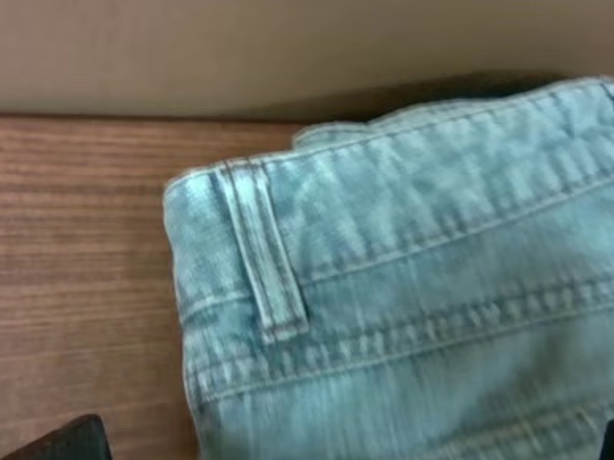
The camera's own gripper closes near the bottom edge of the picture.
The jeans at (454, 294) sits 0.061 meters from the gripper's fingertips.
